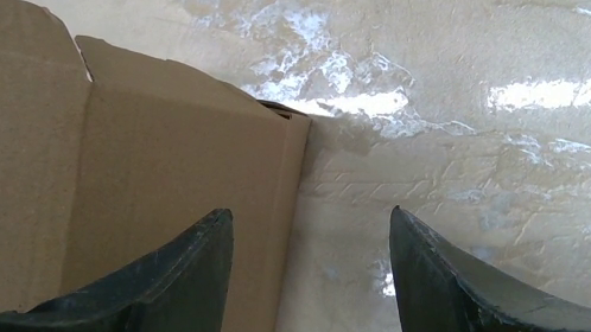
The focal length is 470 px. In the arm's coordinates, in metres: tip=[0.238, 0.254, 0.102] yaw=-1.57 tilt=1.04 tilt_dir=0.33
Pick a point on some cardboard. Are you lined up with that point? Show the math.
Cardboard: at (68, 165)
Going straight down, the gripper lands at: (398, 213)
Gap right in the picture: about -0.044 m
Gap up in the picture: about 0.015 m
Picture right, in the arm's axes = (cos(yaw), sin(yaw)) = (cos(-1.57), sin(-1.57)) = (0.001, -1.000)
Picture up, in the arm's axes = (-sin(yaw), cos(yaw)) = (1.000, 0.001)
Move = gap right * picture right + gap up * picture up = -0.044 * (0.001, -1.000) + 0.015 * (1.000, 0.001) = (0.015, 0.044) m
Target = tip + move = (0.238, 0.254) + (0.015, 0.044) = (0.253, 0.298) m
Length of the move = sqrt(0.015^2 + 0.044^2) = 0.046 m
Lined up (within 0.02 m)? 0.046 >= 0.02, so no
